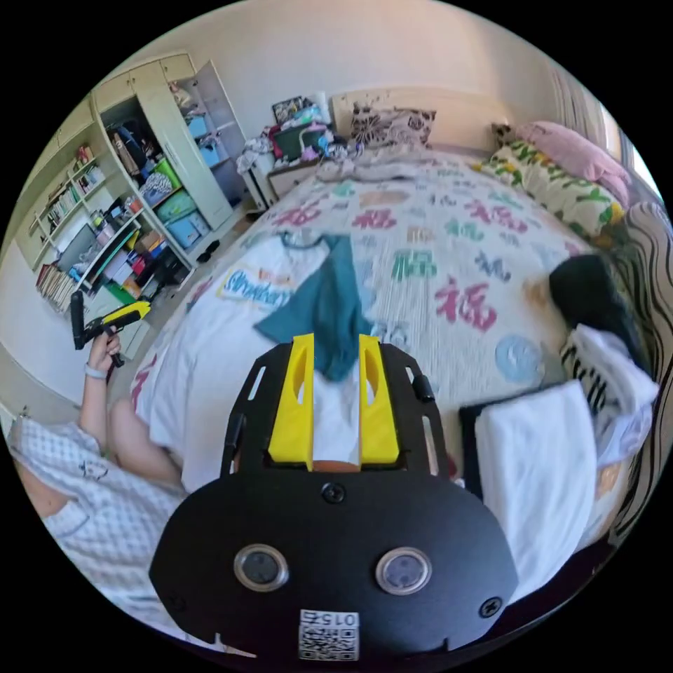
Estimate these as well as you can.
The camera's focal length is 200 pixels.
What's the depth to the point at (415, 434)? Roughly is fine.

6 centimeters

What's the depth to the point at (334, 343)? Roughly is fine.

28 centimeters

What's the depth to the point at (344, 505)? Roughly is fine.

4 centimeters

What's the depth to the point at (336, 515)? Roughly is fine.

4 centimeters

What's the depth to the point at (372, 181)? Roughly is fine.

63 centimeters

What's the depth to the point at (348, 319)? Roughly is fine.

29 centimeters

